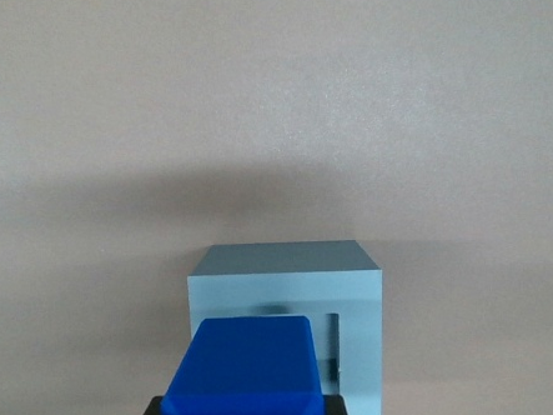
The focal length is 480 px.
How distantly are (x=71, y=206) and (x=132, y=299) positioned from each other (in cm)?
6.8

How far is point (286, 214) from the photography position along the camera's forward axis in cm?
29.6

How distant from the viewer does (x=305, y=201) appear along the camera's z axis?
11.61 inches

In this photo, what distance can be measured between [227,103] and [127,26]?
0.071 meters

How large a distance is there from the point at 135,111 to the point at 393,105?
0.502ft

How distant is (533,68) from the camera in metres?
0.285

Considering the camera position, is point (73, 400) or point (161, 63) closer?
point (161, 63)

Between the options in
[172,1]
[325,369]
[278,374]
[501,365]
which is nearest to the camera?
[278,374]

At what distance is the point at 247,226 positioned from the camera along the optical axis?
0.974 ft

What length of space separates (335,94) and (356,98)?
0.013 metres

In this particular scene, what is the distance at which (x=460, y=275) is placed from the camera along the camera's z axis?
11.77 inches

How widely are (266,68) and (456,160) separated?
4.96 inches

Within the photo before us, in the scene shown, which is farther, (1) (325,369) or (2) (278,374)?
(1) (325,369)

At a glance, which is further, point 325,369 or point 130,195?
point 130,195

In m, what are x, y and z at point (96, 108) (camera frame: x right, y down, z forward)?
(-0.106, -0.058, 0.290)

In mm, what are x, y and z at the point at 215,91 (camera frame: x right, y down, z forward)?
(-36, -67, 288)

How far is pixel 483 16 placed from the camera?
28.3 centimetres

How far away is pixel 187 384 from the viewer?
0.139m

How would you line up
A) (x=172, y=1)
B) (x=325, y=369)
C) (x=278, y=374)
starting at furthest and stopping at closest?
(x=172, y=1) → (x=325, y=369) → (x=278, y=374)

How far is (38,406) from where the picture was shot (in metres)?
0.311

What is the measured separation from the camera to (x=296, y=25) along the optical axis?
28.4cm

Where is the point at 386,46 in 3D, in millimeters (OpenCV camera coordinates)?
(64, -93, 285)

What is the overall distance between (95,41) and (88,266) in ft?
0.441
